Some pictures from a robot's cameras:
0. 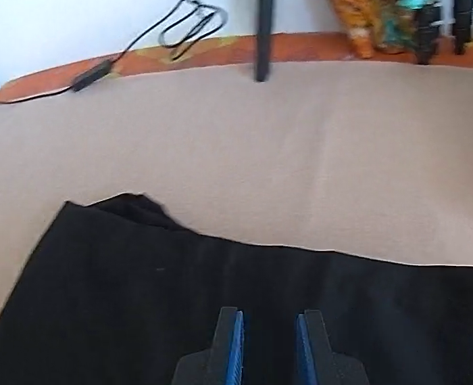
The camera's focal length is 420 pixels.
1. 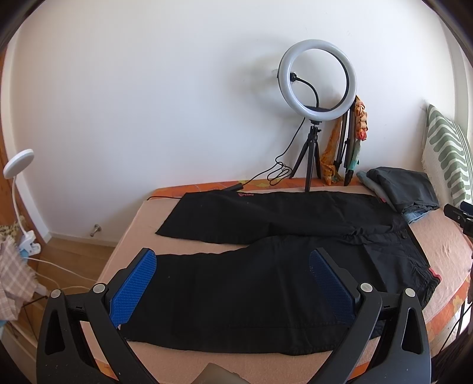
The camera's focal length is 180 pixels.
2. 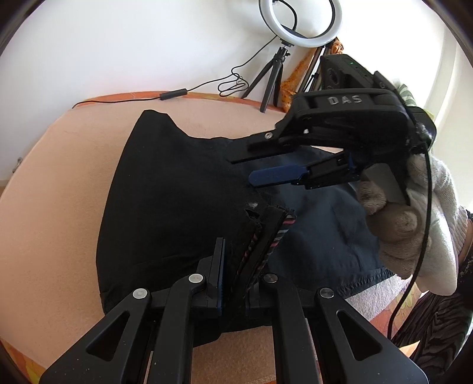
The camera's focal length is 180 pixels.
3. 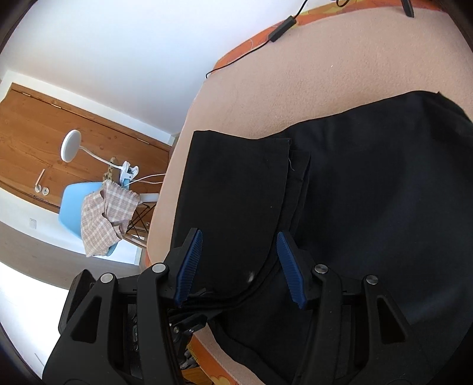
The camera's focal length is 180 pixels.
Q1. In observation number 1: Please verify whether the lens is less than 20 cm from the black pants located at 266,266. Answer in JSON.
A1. {"result": false}

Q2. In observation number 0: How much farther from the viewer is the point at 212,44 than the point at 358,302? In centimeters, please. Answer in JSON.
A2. {"result_cm": 30.2}

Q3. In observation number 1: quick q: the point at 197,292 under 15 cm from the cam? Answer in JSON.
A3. {"result": false}

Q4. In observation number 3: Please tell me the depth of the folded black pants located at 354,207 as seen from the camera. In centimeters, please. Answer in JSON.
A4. {"result_cm": 10.4}

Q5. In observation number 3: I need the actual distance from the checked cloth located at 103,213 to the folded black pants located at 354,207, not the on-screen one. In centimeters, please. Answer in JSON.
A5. {"result_cm": 76.9}

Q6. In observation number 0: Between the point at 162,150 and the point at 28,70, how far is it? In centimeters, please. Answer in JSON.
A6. {"result_cm": 45.0}

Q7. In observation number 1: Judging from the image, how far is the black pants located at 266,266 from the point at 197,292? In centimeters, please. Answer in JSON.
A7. {"result_cm": 13.1}

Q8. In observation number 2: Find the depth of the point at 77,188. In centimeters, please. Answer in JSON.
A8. {"result_cm": 15.7}

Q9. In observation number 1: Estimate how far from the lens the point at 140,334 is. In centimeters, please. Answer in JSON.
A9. {"result_cm": 19.9}

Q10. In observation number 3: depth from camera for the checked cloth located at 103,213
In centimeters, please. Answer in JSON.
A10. {"result_cm": 57.1}

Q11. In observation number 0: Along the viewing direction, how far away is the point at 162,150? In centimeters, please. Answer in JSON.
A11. {"result_cm": 37.5}

